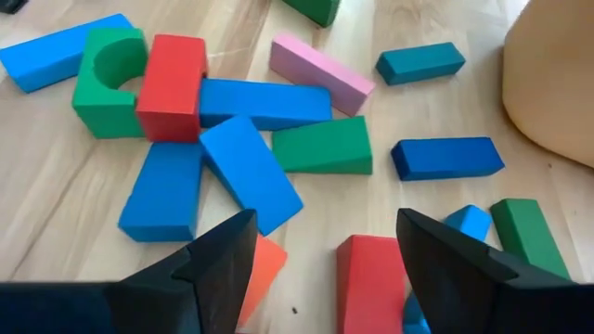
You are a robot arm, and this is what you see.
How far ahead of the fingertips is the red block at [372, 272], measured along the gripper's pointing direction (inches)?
0.8 inches.

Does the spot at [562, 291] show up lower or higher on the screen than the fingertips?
Lower.

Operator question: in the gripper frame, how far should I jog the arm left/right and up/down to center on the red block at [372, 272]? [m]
Right 0.024 meters / down 0.041 meters.

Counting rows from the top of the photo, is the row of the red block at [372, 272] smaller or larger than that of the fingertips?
Larger.

